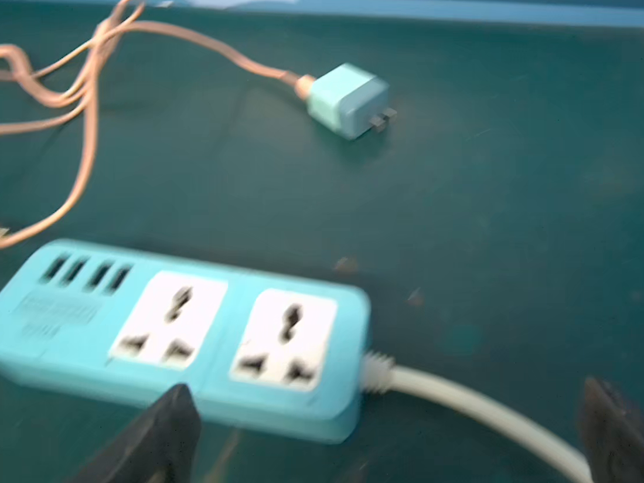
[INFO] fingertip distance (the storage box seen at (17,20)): Storage box not found.
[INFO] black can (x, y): No black can visible.
[INFO] remaining end effector advance to the blue power strip seen at (181,330): 2 in.
